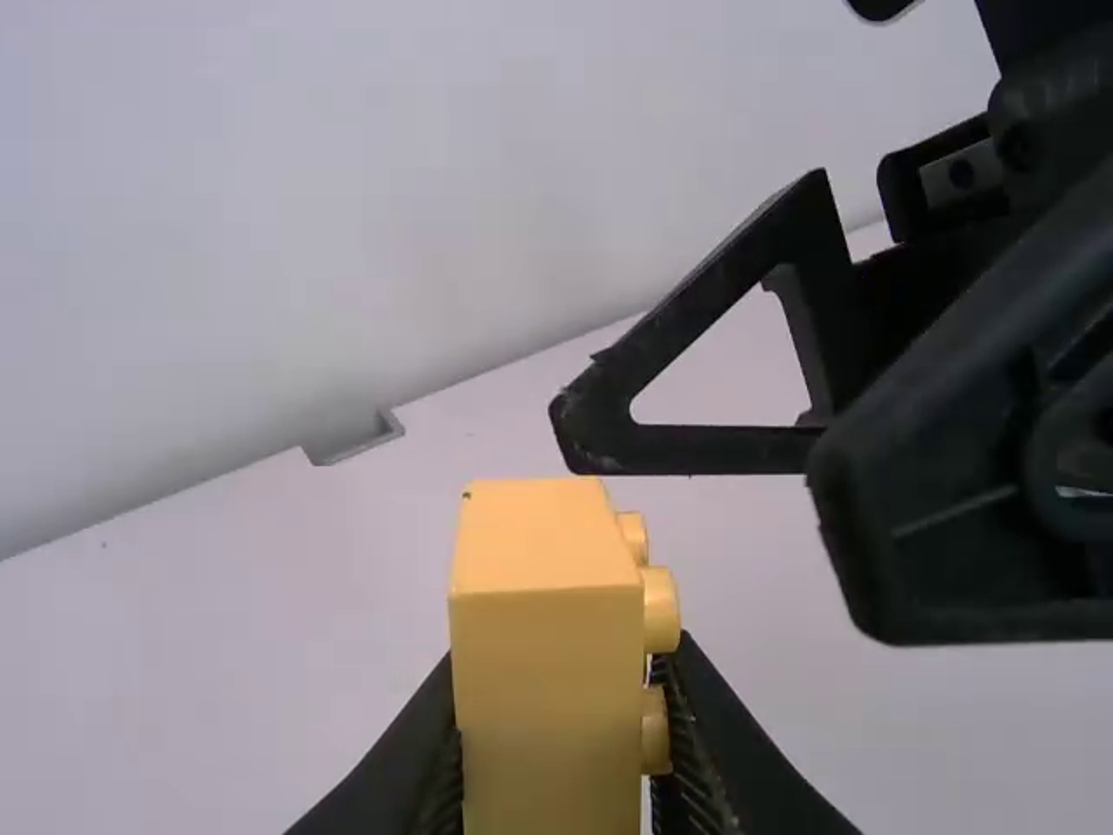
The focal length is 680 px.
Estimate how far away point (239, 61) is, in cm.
34.3
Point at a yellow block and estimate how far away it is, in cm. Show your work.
Location: (546, 601)
Opposite edges: (453, 656), (644, 656)
Apparent span = 644 - 453 = 191 px
Real span ~ 1.8 cm
Distance from the camera = focal length * real span / apparent span = 680 * 1.8 / 191 = 6.4 cm
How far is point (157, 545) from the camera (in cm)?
39.1
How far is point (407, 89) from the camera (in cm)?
39.9
